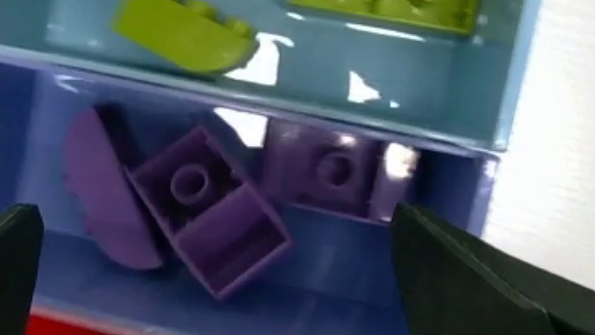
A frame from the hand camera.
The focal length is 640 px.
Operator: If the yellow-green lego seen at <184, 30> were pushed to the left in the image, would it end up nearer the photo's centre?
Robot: No
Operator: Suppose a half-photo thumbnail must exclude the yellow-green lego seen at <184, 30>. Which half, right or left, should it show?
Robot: Right
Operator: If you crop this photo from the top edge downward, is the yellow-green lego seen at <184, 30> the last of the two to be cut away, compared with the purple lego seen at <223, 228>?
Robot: No
